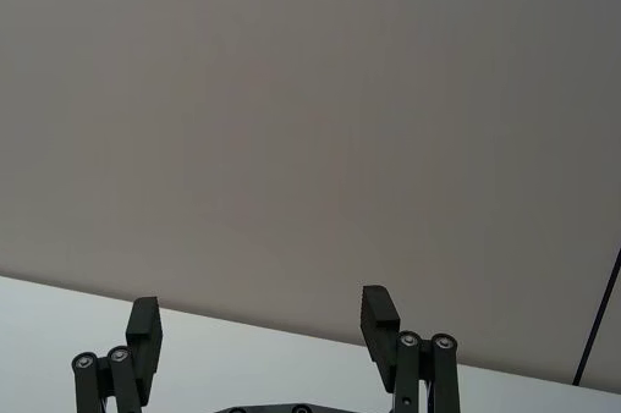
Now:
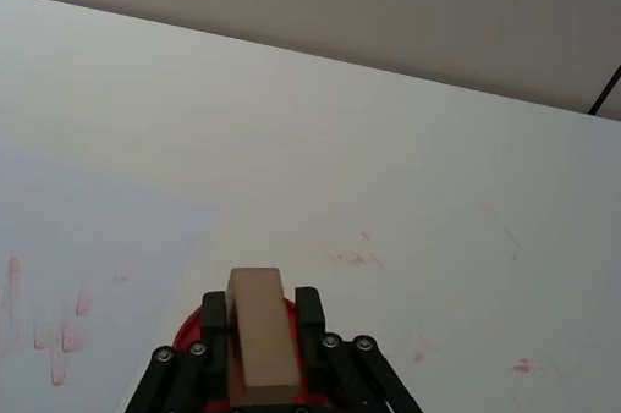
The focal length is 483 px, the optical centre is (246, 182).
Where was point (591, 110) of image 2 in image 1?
[574, 381]
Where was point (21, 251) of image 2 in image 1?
out of view
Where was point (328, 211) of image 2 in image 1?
out of view
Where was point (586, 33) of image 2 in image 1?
[551, 325]
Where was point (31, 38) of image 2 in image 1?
[107, 342]
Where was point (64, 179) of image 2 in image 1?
out of view
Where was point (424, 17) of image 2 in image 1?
[423, 313]
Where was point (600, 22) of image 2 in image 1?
[559, 318]
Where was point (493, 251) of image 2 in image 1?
out of view
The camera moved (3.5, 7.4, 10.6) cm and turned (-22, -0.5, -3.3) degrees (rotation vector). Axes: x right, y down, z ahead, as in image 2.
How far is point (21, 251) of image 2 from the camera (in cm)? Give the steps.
In image 1: out of view, so can't triangulate
Depth by eye ~ 22.9 cm
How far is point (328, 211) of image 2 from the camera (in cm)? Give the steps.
In image 1: out of view, so can't triangulate
Depth by eye ~ 26.6 cm
